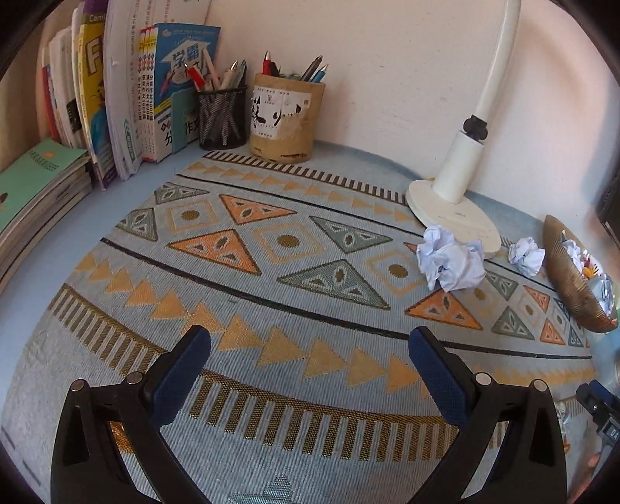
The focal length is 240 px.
### what is distance of the spot at (422,339) to the camera
Use centimeters. Digits only.
8.9

### What's the depth to the spot at (112,273)? Use centimeters. Digits only.
14.5

### Let me know the depth of the spot at (179,75). Use centimeters. Digits only.
22.3

### Check: the spot at (358,414) nearer than 19 centimetres to camera?
yes

